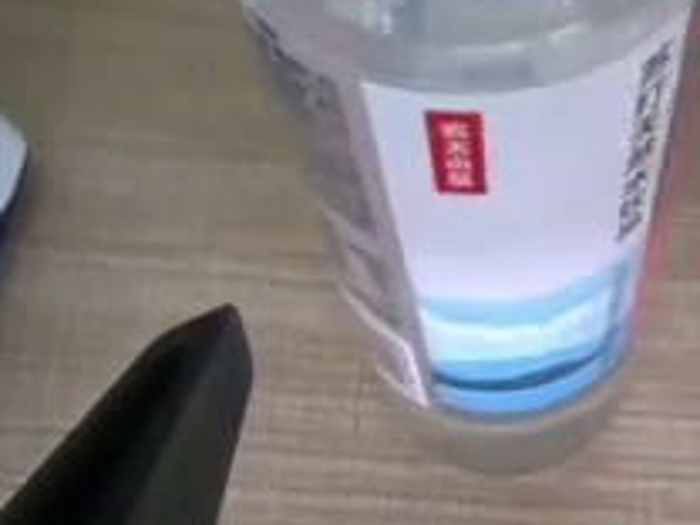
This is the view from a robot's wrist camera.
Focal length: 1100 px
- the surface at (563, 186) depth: 13.3 cm
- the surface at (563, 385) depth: 19.6 cm
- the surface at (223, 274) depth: 28.0 cm
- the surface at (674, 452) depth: 24.2 cm
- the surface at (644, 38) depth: 11.5 cm
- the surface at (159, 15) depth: 31.9 cm
